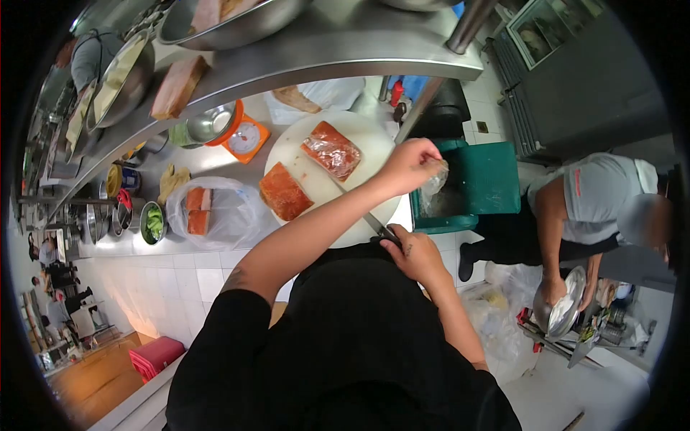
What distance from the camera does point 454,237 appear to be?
1.446 meters

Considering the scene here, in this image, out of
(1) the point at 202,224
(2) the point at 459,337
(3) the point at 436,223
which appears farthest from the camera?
(3) the point at 436,223

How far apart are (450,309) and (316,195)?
16.39 inches

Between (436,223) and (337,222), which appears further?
(436,223)

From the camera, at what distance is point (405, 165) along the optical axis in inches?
13.81

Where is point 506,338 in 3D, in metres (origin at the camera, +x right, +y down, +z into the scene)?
(1.052, 0.766, 1.014)

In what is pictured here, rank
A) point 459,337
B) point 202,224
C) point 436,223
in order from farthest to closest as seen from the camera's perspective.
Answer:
point 436,223 → point 202,224 → point 459,337

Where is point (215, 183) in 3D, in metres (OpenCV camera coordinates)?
(-0.408, -0.117, 0.600)

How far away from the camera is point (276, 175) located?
1.650 ft

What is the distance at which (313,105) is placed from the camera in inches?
20.33

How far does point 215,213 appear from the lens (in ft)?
2.199

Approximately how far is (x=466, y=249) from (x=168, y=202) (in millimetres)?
1627

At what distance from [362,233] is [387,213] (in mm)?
81

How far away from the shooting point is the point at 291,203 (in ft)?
1.696

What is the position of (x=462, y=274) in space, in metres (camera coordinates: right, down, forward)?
(0.850, 0.392, 1.425)

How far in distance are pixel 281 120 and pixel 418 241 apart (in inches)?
18.66

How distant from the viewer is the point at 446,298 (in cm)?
37.6

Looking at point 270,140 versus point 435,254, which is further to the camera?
point 270,140

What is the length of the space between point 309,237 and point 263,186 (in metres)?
0.234

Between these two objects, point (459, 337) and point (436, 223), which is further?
point (436, 223)

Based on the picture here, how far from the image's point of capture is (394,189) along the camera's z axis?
35.6 centimetres

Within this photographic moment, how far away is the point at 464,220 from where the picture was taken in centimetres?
64.6

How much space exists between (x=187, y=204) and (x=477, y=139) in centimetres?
188.3
